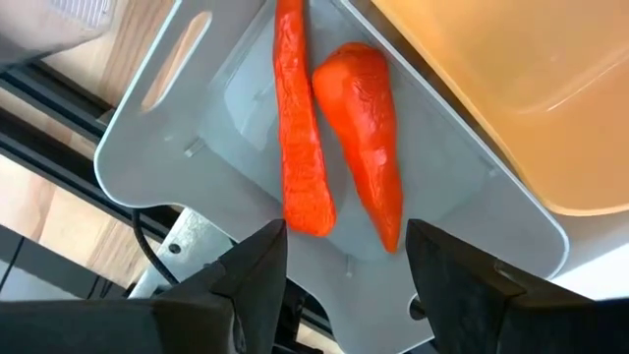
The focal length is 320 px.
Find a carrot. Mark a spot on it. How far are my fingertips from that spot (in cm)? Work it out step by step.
Where the fingertips would meet: pixel (347, 236), depth ≈ 11.0 cm
Carrot: pixel (350, 78), depth ≈ 15.8 cm
Forward = object depth − fingertip depth = 15.8 − 11.0 = 4.8 cm
Right of the fingertips ≈ 0.6 cm
Down from the fingertips ≈ -7.0 cm
Distance = √(forward² + right² + down²) = √(4.8² + 0.6² + (-7.0)²) = 8.5 cm
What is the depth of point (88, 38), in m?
0.201
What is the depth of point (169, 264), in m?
0.259
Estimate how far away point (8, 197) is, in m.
0.269
